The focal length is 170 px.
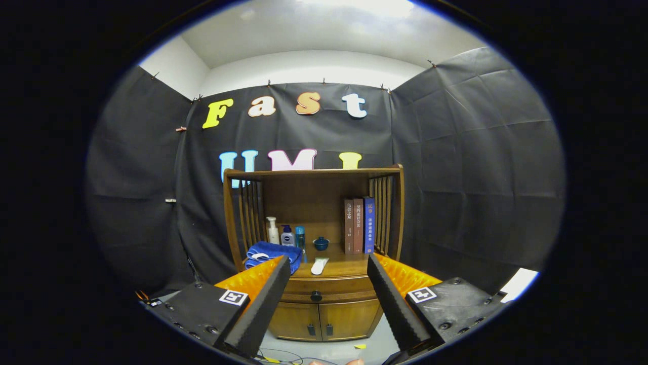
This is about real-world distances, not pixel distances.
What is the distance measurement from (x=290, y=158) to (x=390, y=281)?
3.707 feet

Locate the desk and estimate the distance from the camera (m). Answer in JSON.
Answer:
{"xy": [350, 266], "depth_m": 0.525}

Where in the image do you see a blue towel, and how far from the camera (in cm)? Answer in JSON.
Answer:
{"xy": [271, 253], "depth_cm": 51.6}

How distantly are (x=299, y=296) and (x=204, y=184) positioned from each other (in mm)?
1134

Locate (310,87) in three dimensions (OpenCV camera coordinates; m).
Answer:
(-0.152, -1.034, 1.201)

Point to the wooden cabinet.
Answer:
(324, 317)

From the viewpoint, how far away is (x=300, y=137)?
1146 millimetres

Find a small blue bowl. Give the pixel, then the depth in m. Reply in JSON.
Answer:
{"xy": [320, 243], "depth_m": 0.681}

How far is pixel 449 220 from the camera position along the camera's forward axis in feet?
2.409

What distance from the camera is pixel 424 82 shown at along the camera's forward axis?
85.1cm

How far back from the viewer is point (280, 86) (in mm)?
1175

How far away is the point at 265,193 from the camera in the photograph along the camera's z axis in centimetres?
78.0

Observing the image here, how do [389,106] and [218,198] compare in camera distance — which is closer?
[218,198]

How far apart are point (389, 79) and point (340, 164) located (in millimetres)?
1294

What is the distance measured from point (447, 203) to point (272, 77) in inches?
73.88

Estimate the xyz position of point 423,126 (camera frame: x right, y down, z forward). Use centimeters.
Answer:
(67.9, -50.8, 94.8)

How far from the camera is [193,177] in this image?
3.297 feet

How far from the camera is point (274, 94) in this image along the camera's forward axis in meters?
1.150

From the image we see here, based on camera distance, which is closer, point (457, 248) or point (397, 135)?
point (457, 248)

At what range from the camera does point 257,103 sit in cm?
113.4

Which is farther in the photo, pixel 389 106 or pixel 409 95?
pixel 389 106
